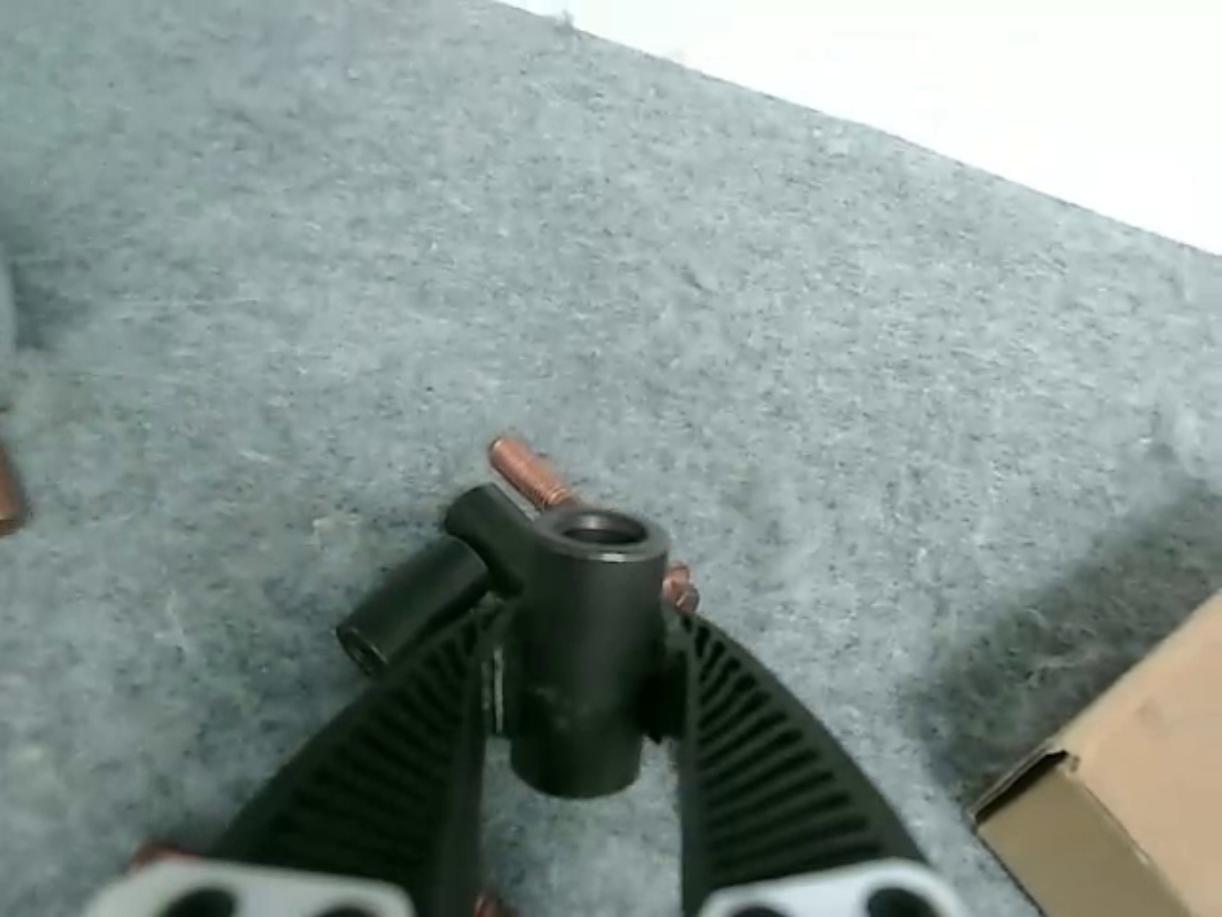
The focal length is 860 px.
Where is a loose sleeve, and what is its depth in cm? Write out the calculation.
Location: (409, 604)
Edges: (346, 652), (478, 554)
Apparent span = √((478 - 346)² + (652 - 554)²) = 164 px
Actual span ≈ 3.7 cm
Distance from the camera = focal length · actual span / apparent span = 860 · 3.7 / 164 = 19.4 cm
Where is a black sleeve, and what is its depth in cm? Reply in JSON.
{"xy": [571, 574], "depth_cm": 11.3}
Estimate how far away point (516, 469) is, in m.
0.238
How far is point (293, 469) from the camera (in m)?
0.234
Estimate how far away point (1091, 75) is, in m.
0.366
